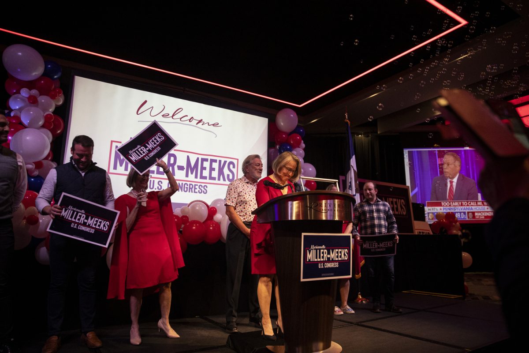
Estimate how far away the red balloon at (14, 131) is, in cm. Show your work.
Edge pixels: (8, 140), (24, 126)
True size ≈ 25.8 cm
Size in pixels = √((24 - 8)² + (140 - 126)²) = 21 px
Focal length ≈ 330 px
Depth = focal length · true size / size in pixels = 330 · 25.8 / 21 = 405.4 cm
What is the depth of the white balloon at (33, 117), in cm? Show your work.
Edge pixels: (20, 117), (44, 117)
True size ≈ 29.3 cm
Size in pixels = 44 - 20 = 24 px
Depth = focal length · true size / size in pixels = 330 · 29.3 / 24 = 402.9 cm
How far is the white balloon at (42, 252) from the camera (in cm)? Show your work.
Edge pixels: (41, 242), (44, 265)
True size ≈ 20.7 cm
Size in pixels = √((44 - 41)² + (265 - 242)²) = 23 px
Depth = focal length · true size / size in pixels = 330 · 20.7 / 23 = 297.0 cm
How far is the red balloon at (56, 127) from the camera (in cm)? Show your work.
Edge pixels: (59, 116), (54, 137)
True size ≈ 28.8 cm
Size in pixels = √((59 - 54)² + (137 - 116)²) = 22 px
Depth = focal length · true size / size in pixels = 330 · 28.8 / 22 = 432.0 cm
